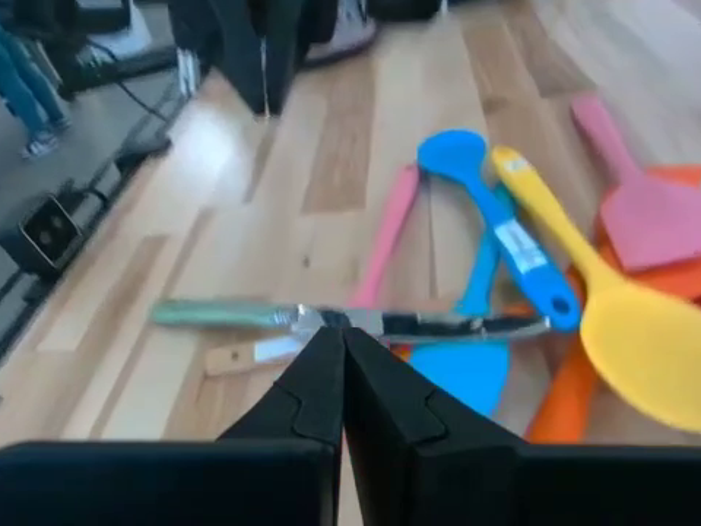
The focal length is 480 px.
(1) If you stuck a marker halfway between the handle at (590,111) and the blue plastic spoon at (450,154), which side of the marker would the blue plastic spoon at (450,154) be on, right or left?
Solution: Left
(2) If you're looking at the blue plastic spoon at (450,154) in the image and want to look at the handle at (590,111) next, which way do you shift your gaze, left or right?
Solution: Right
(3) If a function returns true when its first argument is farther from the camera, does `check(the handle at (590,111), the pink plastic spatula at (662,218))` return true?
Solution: Yes
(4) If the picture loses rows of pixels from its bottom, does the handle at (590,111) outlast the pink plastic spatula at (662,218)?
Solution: Yes
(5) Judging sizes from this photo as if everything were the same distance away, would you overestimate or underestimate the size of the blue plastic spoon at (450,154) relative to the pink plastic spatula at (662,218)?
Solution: Underestimate
